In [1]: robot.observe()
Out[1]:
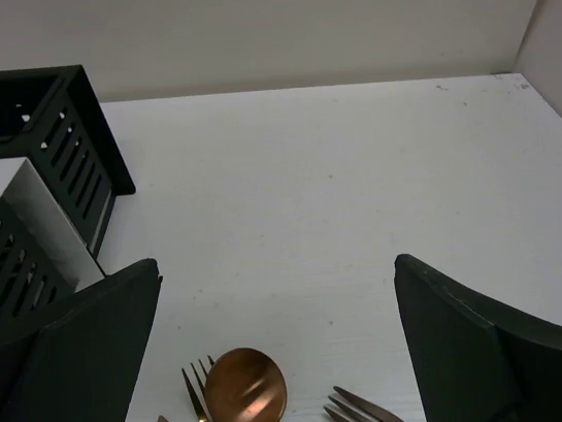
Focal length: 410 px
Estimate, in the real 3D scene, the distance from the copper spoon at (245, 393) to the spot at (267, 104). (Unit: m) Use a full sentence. The straight-line distance between the copper spoon at (245, 393) and the spot at (267, 104) is 0.341 meters.
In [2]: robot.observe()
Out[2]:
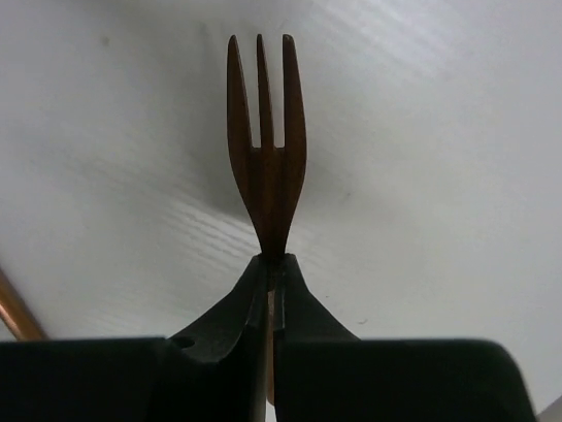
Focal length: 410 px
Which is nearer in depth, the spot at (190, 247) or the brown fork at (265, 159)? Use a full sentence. Comparing how far the spot at (190, 247) and the brown fork at (265, 159) are from the camera, the nearer is the brown fork at (265, 159).
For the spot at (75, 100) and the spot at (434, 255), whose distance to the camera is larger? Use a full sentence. Of the two, the spot at (75, 100) and the spot at (434, 255), the farther is the spot at (434, 255).
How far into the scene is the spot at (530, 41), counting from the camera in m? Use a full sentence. The picture puts the spot at (530, 41) at a depth of 0.137 meters.
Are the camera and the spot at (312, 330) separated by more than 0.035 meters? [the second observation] Yes
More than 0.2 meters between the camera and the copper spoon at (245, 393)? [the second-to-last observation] Yes
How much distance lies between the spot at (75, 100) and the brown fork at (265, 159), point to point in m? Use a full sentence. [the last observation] Between the spot at (75, 100) and the brown fork at (265, 159), the distance is 0.067 meters.
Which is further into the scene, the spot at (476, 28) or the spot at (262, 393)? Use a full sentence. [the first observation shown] Of the spot at (476, 28) and the spot at (262, 393), the more distant from the viewpoint is the spot at (476, 28).
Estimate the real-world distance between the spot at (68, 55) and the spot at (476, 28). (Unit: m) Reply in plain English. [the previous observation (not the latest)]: Straight-line distance, the spot at (68, 55) to the spot at (476, 28): 0.488 meters.
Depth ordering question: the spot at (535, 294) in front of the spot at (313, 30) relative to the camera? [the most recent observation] No
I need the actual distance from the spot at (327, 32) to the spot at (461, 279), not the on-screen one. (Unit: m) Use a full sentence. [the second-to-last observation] The 3D distance between the spot at (327, 32) and the spot at (461, 279) comes to 0.326 meters.
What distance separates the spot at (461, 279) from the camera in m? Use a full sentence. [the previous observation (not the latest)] The depth of the spot at (461, 279) is 0.305 meters.
